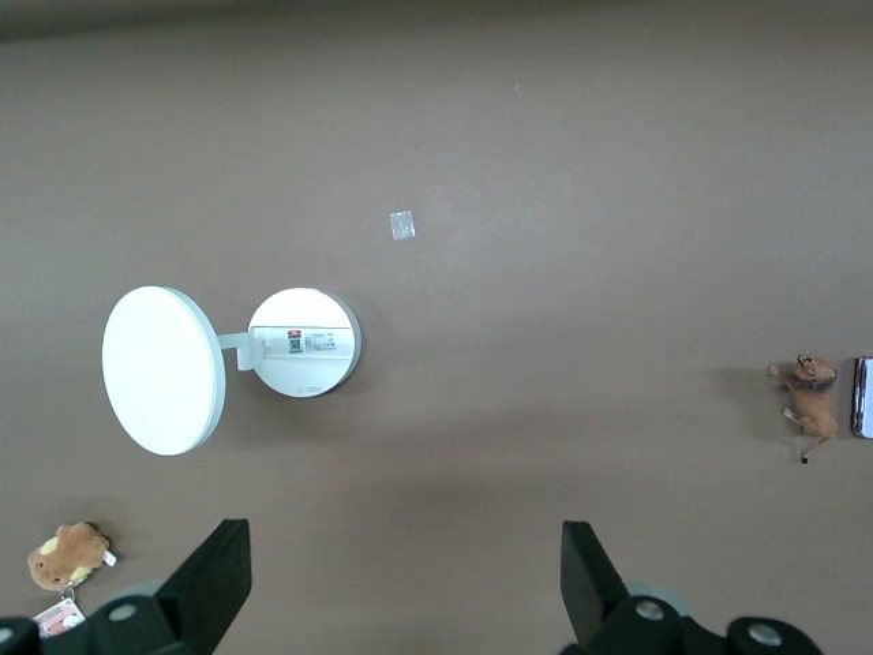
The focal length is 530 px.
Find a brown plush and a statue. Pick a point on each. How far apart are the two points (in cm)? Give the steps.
Brown plush: pixel (67, 556), depth ~ 59.1 cm
Statue: pixel (808, 395), depth ~ 52.1 cm
Offset in the image plane ~ 81.0 cm
Depth offset = 59.1 - 52.1 = 7.0 cm
Distance = sqrt(offset in the image plane**2 + depth offset**2) = sqrt(81.0**2 + 7.0**2) = 81.3 cm
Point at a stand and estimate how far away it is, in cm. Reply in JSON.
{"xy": [303, 340], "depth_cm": 56.8}
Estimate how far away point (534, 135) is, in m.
0.568
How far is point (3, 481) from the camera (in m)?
0.625
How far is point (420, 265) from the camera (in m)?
0.583
